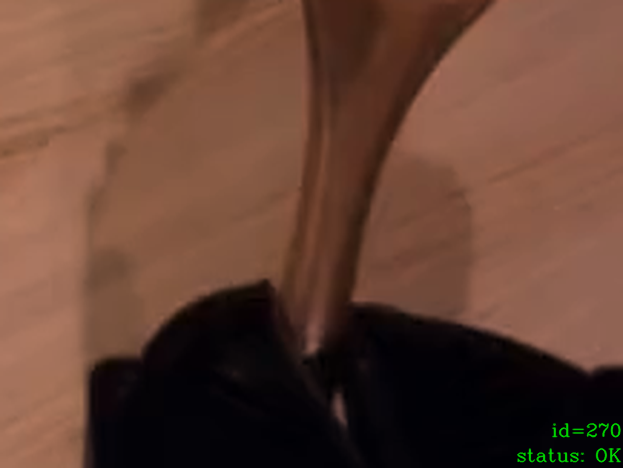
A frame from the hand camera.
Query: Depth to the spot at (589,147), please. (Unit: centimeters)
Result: 32.2 cm.
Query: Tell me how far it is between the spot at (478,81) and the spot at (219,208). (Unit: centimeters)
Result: 8.0 cm.
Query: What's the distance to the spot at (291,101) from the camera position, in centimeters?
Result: 30.6 cm.
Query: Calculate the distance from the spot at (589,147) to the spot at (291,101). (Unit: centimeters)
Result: 8.4 cm.
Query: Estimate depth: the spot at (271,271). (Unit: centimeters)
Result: 31.2 cm.
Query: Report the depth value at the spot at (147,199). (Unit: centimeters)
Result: 30.3 cm.
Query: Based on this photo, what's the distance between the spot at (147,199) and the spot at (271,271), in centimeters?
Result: 4.2 cm.
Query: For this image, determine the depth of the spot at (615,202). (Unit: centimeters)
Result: 32.5 cm.
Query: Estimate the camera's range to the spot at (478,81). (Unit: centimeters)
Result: 31.4 cm.
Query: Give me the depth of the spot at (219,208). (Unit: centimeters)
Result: 30.7 cm.
